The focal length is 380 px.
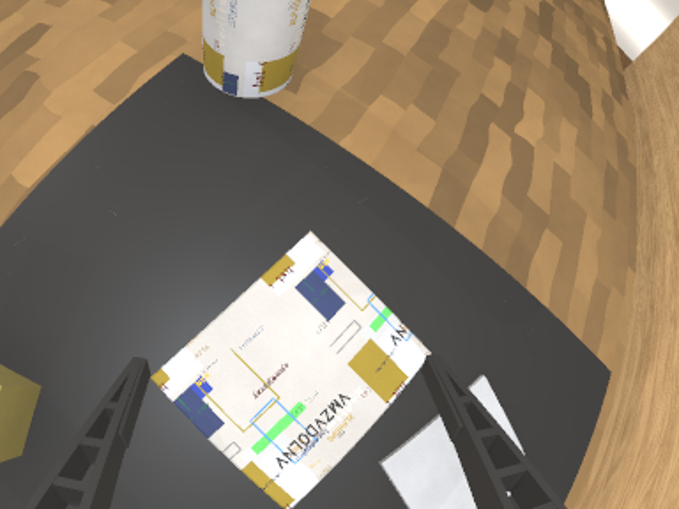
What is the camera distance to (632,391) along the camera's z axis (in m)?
0.457

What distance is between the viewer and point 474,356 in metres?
0.233

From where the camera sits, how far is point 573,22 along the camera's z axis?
49.9cm

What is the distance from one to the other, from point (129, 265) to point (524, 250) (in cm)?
27.2

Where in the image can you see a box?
(294, 372)

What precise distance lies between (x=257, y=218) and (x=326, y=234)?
4.2 centimetres

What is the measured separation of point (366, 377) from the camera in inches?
6.28

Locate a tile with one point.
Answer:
(441, 478)

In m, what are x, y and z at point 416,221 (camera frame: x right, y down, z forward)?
(0.051, -0.021, 0.250)

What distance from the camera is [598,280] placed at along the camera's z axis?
29.5cm

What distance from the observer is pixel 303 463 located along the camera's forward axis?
0.140 meters

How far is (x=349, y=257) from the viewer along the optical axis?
0.228 meters

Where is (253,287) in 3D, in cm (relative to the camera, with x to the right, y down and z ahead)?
(-3.6, 1.4, 15.7)

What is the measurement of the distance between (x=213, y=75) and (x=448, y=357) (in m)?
0.237

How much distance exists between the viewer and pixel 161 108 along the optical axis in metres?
0.224

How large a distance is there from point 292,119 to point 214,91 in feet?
0.193
